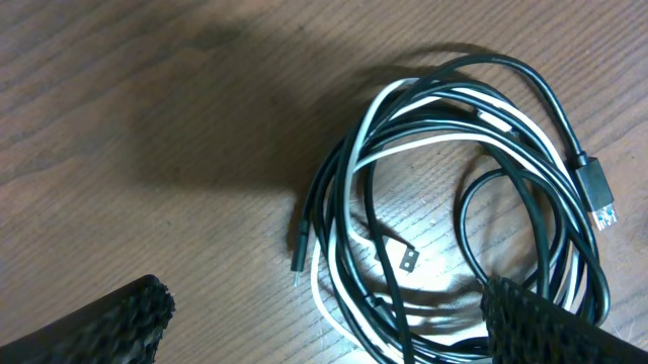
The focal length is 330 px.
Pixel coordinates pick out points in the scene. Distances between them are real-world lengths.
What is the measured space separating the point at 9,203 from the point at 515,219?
26.7 cm

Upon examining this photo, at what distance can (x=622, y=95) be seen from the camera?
0.587ft

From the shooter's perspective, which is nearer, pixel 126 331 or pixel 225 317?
pixel 126 331

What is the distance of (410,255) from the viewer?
0.572 feet

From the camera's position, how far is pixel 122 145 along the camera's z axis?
0.17 meters

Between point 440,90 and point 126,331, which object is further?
point 440,90

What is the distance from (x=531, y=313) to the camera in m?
0.08

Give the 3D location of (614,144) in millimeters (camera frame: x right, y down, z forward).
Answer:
(160, -22, 181)

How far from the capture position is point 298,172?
0.17 meters

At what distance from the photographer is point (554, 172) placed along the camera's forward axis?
0.16 meters

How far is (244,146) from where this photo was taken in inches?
6.67

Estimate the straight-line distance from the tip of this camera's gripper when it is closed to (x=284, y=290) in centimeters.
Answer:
8.9

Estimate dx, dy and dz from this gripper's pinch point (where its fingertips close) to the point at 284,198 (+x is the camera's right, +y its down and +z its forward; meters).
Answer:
(-0.022, -0.025, 0.078)

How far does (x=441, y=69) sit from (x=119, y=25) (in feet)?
0.52

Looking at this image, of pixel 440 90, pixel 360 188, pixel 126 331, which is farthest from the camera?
pixel 360 188

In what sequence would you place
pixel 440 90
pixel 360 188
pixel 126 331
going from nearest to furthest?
pixel 126 331 → pixel 440 90 → pixel 360 188

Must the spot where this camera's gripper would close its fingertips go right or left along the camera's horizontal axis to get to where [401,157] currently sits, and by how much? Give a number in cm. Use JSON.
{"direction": "right", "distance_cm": 4.0}

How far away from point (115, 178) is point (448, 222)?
0.18 meters

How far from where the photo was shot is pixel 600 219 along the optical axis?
0.595ft

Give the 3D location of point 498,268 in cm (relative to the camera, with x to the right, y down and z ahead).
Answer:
(9.7, 4.8, 18.4)

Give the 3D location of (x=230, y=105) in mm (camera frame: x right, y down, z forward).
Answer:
(-49, -39, 167)

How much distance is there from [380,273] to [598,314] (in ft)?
0.34

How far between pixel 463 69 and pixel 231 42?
121 mm

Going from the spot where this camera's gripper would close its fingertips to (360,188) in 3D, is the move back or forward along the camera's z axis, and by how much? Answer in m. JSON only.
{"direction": "forward", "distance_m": 0.079}

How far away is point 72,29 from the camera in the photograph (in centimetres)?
15.9

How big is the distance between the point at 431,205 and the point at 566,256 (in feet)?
0.23
